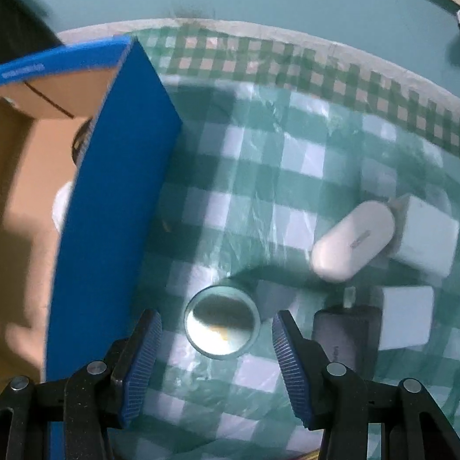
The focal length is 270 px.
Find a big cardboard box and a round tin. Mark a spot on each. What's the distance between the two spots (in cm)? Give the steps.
Big cardboard box: at (113, 210), depth ~ 15.2 cm
Round tin: at (221, 322), depth ~ 14.5 cm
Gap across the image ~ 9.0 cm
Depth gap = 15.2 - 14.5 = 0.7 cm
Distance = sqrt(gap across the image**2 + depth gap**2) = sqrt(9.0**2 + 0.7**2) = 9.0 cm
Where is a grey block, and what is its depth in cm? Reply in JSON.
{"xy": [348, 338], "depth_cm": 15.0}
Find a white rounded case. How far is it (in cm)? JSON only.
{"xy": [354, 239], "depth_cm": 17.3}
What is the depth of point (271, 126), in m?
0.209
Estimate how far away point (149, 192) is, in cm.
20.0
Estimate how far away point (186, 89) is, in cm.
22.1
